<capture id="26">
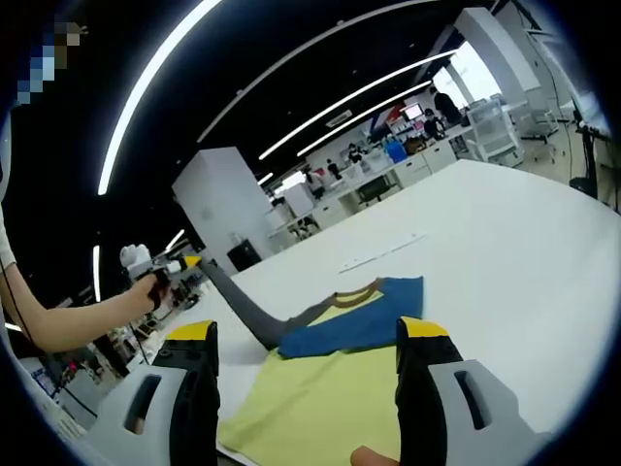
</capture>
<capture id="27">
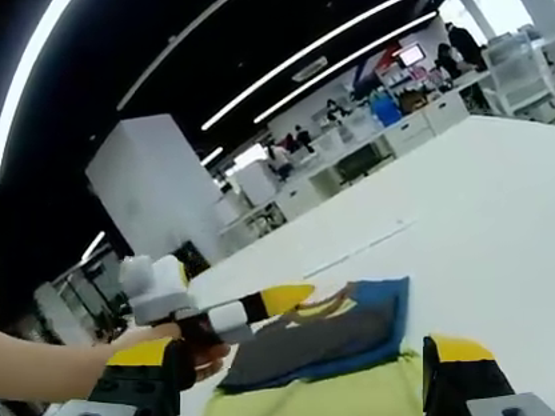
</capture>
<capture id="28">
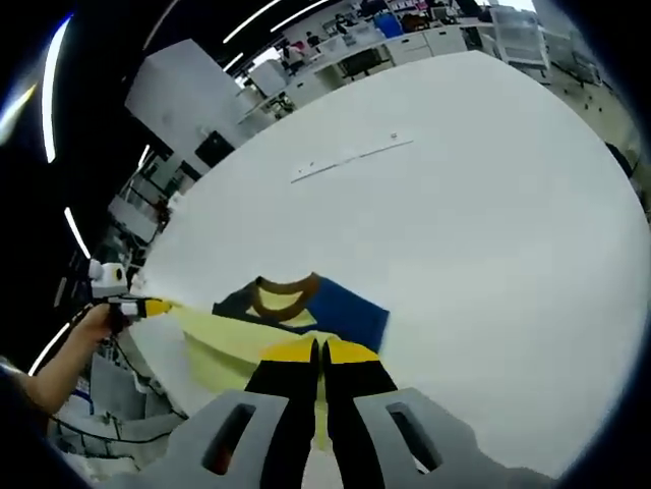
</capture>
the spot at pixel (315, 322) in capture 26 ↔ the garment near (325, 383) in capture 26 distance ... 0.18 metres
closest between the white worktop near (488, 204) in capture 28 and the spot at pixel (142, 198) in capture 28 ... the white worktop near (488, 204) in capture 28
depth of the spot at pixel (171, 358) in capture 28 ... 0.42 metres
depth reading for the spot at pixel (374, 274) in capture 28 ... 0.26 metres
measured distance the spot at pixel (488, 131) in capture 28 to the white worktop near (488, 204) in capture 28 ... 0.17 metres
